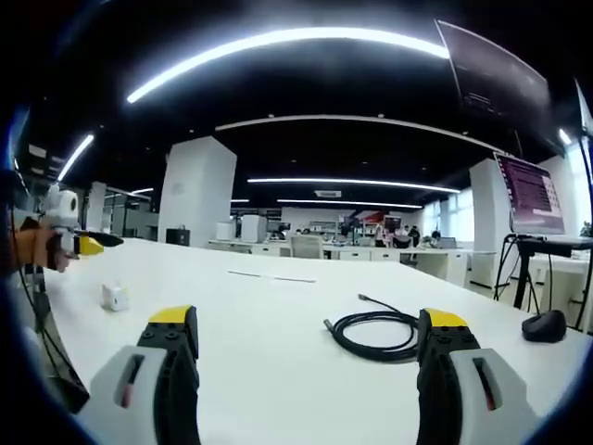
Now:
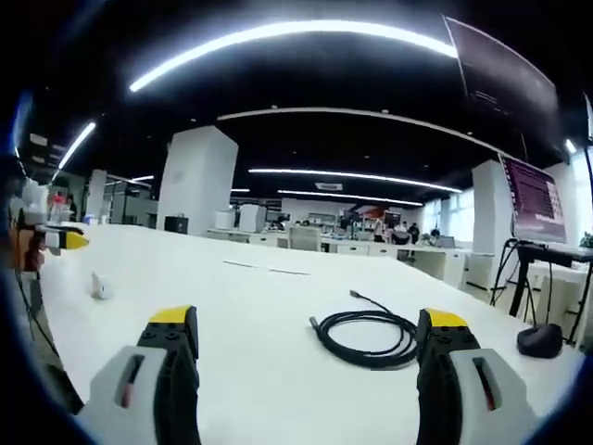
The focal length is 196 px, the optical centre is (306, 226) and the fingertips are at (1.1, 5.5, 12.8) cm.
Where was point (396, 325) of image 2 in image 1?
[406, 324]
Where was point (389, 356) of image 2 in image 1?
[402, 350]
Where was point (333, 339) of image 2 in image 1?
[348, 339]
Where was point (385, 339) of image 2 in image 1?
[398, 336]
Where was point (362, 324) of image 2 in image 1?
[376, 323]
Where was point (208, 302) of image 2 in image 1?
[213, 310]
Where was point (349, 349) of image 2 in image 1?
[364, 347]
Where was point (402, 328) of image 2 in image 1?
[412, 326]
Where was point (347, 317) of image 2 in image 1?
[361, 318]
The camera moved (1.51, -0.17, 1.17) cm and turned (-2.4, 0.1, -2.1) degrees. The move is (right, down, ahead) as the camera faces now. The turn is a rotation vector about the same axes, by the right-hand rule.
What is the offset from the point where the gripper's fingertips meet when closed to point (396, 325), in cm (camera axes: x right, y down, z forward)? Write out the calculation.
Same point in image 1: (406, 324)
Lens distortion: too large to triangulate
Estimated depth ≈ 25.1 cm
Right of the camera ≈ 13.9 cm
Down from the camera ≈ 15.3 cm
From the fingertips = (right, down, depth) - fingertips = (13.9, 15.3, 25.1) - (1.1, 5.5, 12.8) = (12.8, 9.8, 12.3) cm
Would closing now pinch that exact spot? no
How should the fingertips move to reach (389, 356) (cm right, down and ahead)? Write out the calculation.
Same point in image 1: (402, 350)
Lens distortion: too large to triangulate
Estimated depth ≈ 16.2 cm
Right of the camera ≈ 8.9 cm
Down from the camera ≈ 13.9 cm
From the fingertips = (right, down, depth) - fingertips = (8.9, 13.9, 16.2) - (1.1, 5.5, 12.8) = (7.8, 8.4, 3.4) cm
Would closing now pinch that exact spot? no
